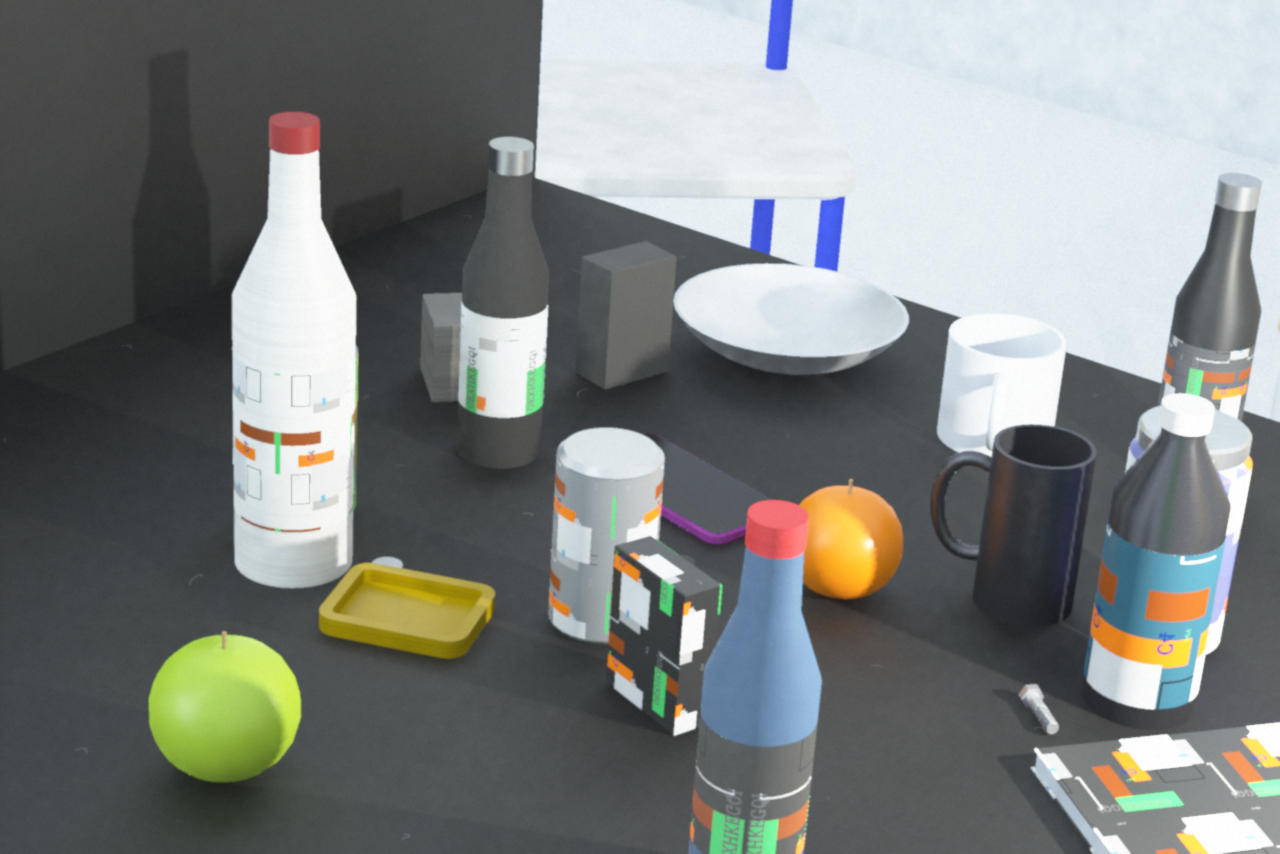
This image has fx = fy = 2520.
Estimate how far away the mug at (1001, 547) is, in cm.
162.4
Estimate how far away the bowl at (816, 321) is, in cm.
198.3
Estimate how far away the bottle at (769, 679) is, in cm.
126.0
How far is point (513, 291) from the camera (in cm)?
172.4
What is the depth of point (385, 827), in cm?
138.0
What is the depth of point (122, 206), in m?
1.92
